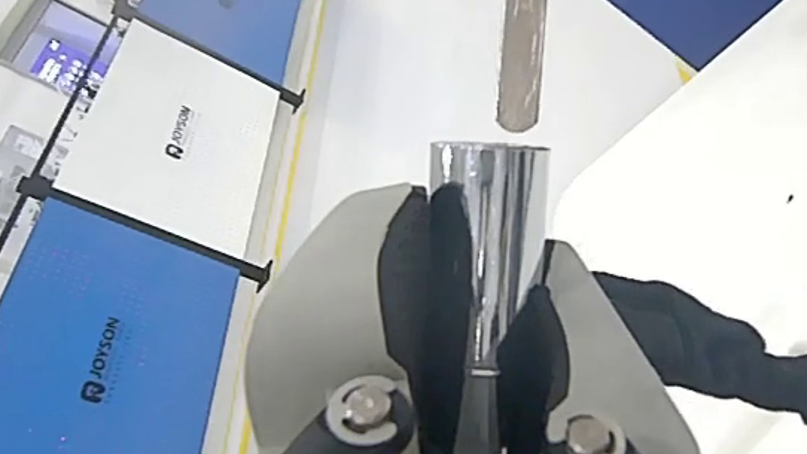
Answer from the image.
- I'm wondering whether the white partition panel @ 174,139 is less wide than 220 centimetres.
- yes
